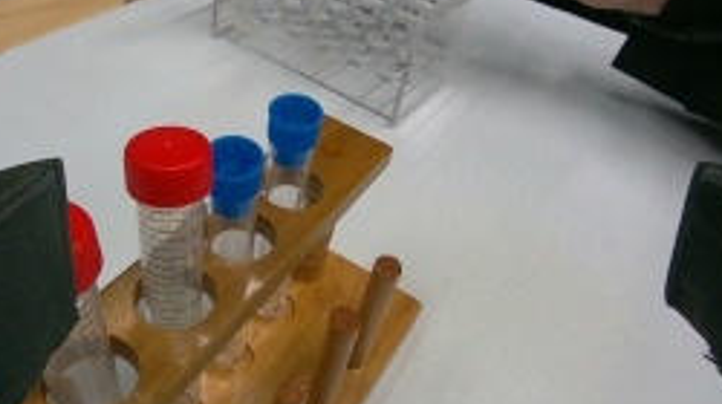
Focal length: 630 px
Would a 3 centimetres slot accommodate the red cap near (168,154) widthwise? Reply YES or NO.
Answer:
YES.
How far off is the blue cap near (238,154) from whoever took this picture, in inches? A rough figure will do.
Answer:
Approximately 7 inches.
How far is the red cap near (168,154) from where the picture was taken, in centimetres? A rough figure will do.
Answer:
15 centimetres, roughly.
